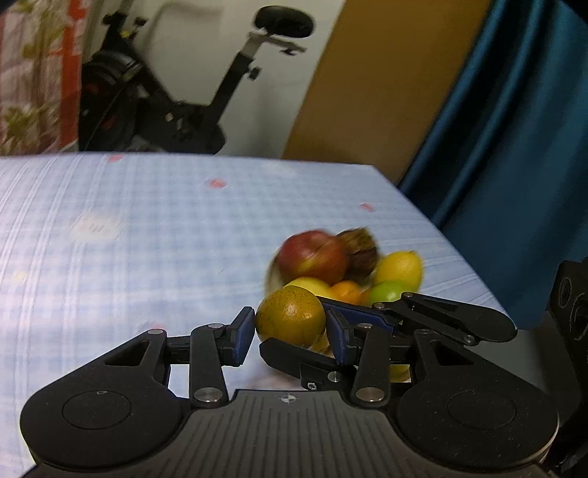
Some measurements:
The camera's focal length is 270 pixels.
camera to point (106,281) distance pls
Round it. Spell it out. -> eighteen centimetres
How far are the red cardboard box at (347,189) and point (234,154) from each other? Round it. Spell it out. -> can't see any red cardboard box
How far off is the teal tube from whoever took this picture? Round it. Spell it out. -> not in the image
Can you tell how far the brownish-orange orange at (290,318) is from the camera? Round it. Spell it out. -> twelve centimetres
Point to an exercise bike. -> (154,99)
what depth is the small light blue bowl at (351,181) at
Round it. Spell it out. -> no small light blue bowl visible
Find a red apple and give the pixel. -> (312,257)
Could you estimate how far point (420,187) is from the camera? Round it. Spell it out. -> sixty-five centimetres
